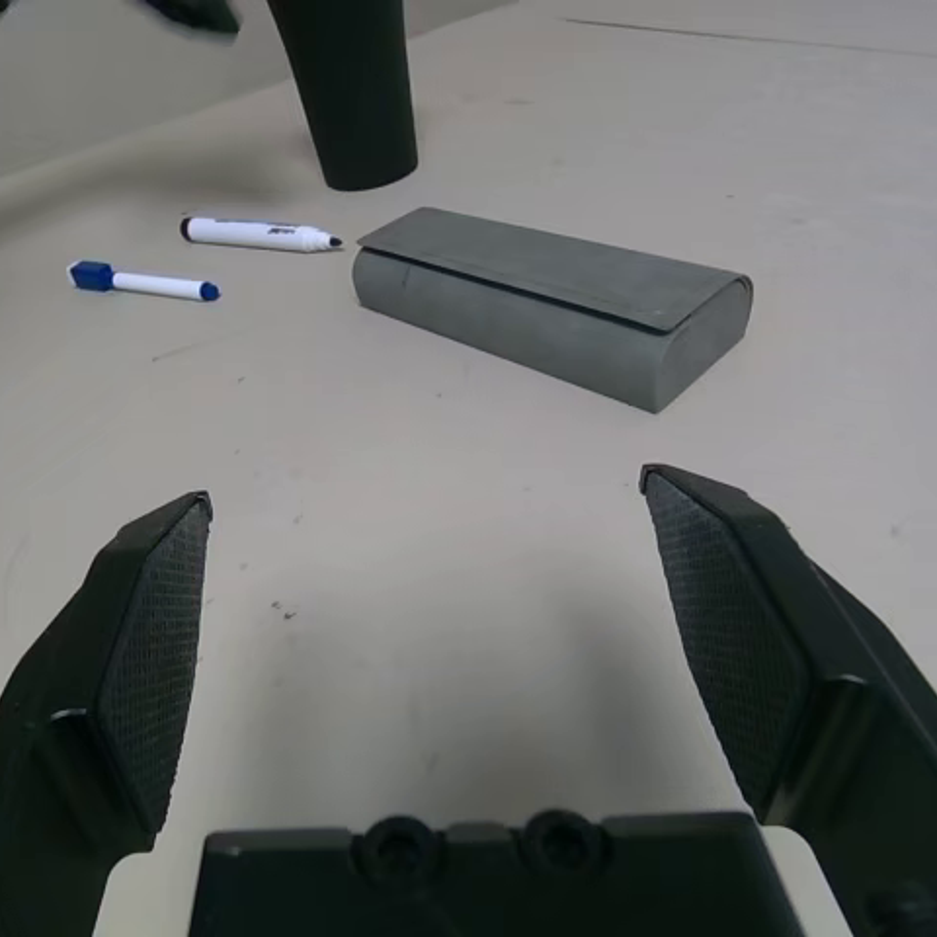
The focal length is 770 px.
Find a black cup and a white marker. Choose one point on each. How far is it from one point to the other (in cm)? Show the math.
Black cup: pixel (346, 43), depth ~ 37.3 cm
White marker: pixel (272, 235), depth ~ 38.3 cm
Gap in the image plane ~ 9.9 cm
Depth gap = 38.3 - 37.3 = 1.0 cm
Total distance = sqrt(gap in the image plane**2 + depth gap**2) = sqrt(9.9**2 + 1.0**2) = 10.0 cm
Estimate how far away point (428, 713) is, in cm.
17.7
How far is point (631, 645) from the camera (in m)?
0.180
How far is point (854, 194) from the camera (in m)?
0.320
